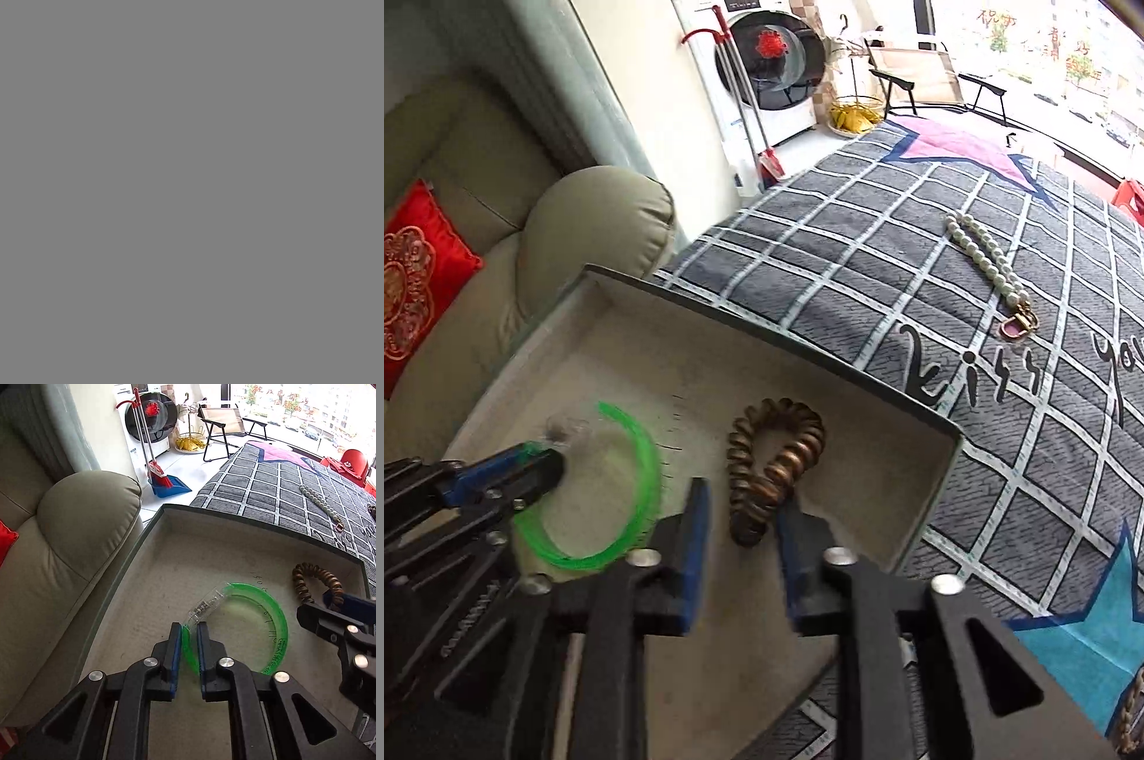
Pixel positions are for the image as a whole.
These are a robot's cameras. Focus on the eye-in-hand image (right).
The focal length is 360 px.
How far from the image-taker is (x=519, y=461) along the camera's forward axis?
133 millimetres

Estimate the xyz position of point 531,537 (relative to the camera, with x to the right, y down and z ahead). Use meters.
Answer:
(-0.102, 0.069, 0.125)

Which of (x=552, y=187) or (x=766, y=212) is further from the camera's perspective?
(x=552, y=187)

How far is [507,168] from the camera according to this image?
0.60 metres

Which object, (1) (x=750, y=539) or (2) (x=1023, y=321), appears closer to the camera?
(1) (x=750, y=539)

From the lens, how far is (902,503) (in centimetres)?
11.1

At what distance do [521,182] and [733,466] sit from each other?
3.048 ft

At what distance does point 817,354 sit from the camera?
4.89 inches

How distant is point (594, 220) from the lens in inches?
15.31

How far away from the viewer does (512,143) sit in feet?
1.91

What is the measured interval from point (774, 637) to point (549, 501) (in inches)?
4.73

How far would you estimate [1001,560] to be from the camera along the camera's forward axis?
103 millimetres

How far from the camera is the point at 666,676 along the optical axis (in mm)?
98

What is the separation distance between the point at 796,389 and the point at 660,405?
63 millimetres

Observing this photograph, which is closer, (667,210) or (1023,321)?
(1023,321)

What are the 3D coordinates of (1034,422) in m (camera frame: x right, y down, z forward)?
(0.121, 0.016, 0.126)

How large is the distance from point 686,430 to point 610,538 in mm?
58
